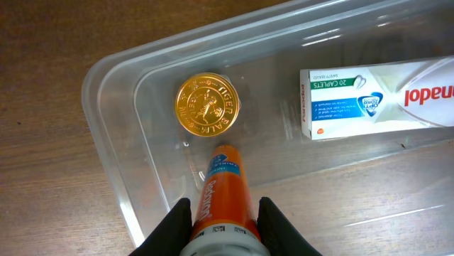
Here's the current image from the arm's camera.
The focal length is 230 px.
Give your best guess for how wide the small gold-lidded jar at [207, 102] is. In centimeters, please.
4.0
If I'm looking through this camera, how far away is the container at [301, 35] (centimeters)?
18.8
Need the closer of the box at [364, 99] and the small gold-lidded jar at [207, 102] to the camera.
small gold-lidded jar
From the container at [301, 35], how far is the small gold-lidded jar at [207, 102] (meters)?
0.105
